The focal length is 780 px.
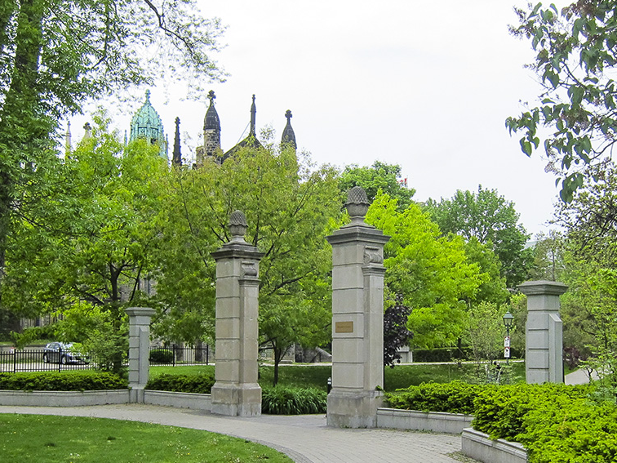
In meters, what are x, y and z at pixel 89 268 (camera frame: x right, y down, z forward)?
(-7.59, 1.28, 27.59)

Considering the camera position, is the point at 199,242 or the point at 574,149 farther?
the point at 199,242

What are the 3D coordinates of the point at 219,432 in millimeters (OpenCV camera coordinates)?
(-1646, 3743, 14611)

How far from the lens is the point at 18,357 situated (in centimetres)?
4244

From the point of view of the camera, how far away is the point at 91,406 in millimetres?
21474

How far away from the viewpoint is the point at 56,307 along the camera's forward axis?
28.7 m

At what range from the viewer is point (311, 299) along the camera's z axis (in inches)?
1014

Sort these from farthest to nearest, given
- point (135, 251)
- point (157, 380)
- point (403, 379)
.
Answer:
point (403, 379) → point (135, 251) → point (157, 380)

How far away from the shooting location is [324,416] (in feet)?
62.5

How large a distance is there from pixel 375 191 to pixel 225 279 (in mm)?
44386

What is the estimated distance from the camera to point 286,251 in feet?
80.8

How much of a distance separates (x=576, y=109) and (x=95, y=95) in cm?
1024

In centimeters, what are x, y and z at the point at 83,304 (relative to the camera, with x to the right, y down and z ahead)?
(-817, 268, 2895)

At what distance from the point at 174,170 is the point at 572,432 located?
2026cm

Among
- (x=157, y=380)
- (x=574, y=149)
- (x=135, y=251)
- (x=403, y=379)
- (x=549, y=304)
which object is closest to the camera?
(x=574, y=149)

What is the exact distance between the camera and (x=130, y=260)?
2791cm

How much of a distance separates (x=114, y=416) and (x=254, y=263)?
4.73 meters

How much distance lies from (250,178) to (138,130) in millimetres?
43756

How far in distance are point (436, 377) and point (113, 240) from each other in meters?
17.8

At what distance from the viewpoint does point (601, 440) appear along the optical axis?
7000 millimetres

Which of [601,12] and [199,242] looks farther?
[199,242]

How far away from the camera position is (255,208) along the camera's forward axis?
2419 centimetres

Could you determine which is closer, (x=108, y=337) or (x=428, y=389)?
(x=428, y=389)
